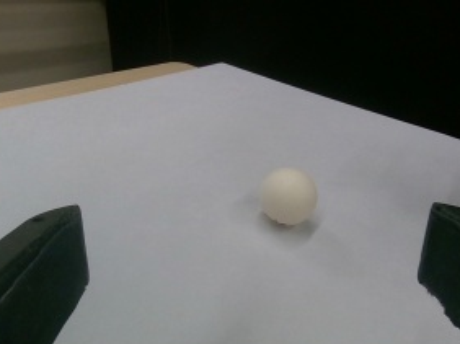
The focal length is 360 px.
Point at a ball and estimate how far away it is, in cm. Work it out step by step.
Pixel: (289, 196)
Opposite edges: (260, 197), (317, 197)
Apparent size = 317 - 260 = 57 px
True size ~ 3.8 cm
Distance = focal length * true size / apparent size = 360 * 3.8 / 57 = 24.0 cm
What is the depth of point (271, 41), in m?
0.89
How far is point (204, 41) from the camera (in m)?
1.04
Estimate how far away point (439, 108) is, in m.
0.67
